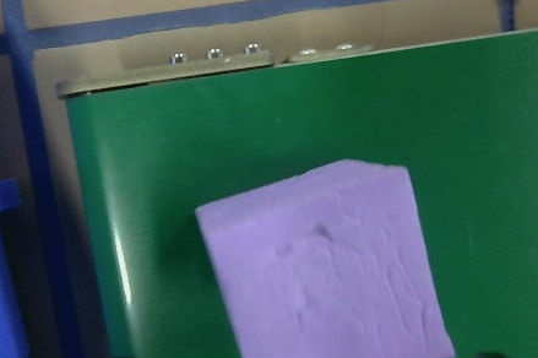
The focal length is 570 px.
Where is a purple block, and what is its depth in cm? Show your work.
Pixel: (327, 283)
Edges: (230, 317), (427, 257)
Size in the image = sqrt((427 - 230)^2 + (317 - 257)^2) = 206 px
Physical size ≈ 6.0 cm
Depth = focal length * physical size / size in the image = 570 * 6.0 / 206 = 16.6 cm
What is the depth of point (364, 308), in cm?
16.3
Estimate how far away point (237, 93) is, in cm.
20.8
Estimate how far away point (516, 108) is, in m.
0.219
